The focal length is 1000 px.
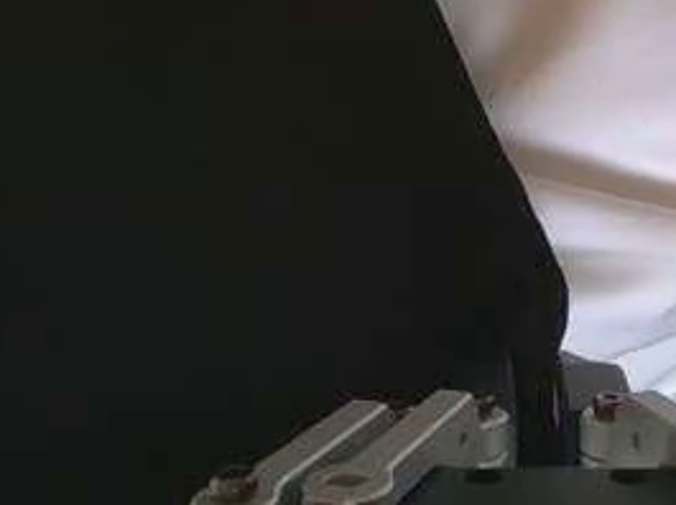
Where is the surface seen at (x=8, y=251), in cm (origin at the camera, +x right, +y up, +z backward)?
(-8.5, 0.1, -27.8)

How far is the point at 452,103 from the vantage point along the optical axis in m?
0.27

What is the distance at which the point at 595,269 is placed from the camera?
28.5 cm

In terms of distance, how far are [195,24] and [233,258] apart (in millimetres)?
63

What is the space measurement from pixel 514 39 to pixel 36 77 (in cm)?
12.5

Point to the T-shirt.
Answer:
(39,98)

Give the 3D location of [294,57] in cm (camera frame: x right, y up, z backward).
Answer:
(-1.1, 5.2, -26.4)

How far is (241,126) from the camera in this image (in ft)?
0.88

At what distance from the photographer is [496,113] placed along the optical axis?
10.65 inches

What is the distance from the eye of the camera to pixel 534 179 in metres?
0.28

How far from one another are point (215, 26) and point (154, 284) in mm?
71

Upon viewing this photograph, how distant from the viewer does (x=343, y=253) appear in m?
0.27

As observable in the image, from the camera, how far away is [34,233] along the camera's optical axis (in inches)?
10.91

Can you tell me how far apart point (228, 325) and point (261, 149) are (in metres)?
0.05

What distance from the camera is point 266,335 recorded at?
0.28 m
